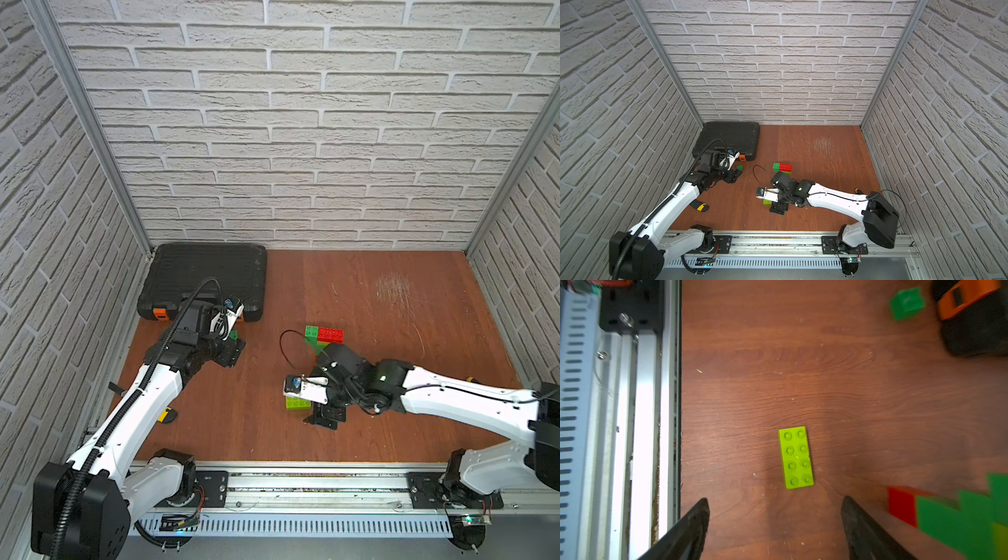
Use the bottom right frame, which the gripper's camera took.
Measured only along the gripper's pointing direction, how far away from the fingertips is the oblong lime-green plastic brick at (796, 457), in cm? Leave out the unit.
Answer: 9.0
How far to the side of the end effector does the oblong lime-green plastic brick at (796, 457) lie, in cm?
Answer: 2.3 to the right
